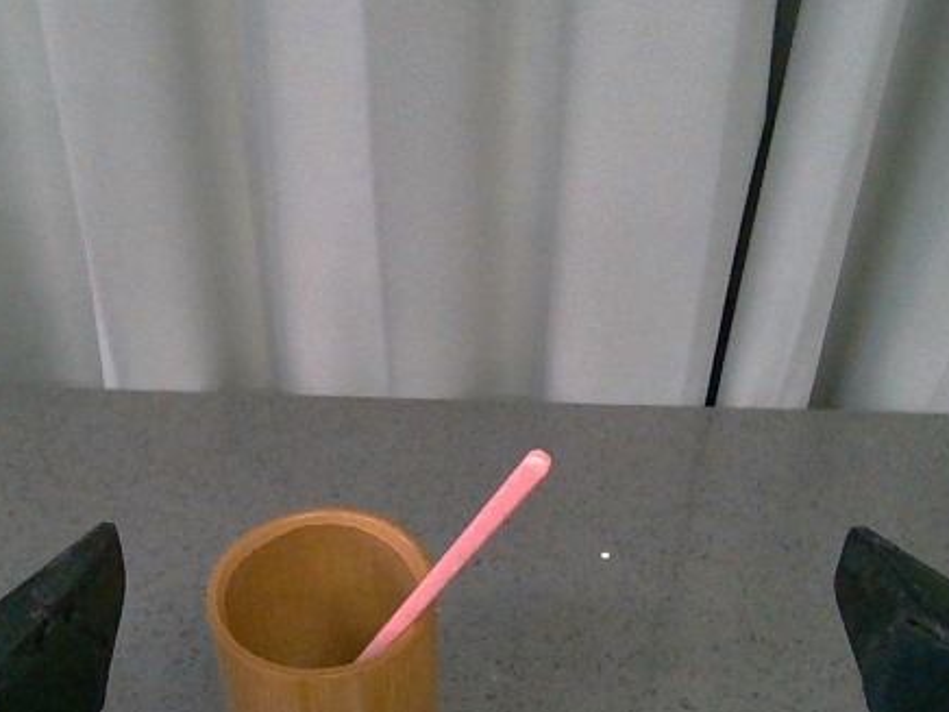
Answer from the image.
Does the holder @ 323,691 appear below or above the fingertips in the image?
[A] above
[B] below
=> [B]
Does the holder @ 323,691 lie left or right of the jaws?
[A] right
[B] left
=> [B]
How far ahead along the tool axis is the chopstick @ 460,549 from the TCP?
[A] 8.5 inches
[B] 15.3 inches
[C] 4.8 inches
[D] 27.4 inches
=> [C]
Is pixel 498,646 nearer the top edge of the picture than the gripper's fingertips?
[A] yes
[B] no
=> [B]
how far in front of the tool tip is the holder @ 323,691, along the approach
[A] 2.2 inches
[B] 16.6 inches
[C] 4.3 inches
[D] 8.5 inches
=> [C]
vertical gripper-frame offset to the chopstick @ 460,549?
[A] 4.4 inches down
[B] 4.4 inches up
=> [A]
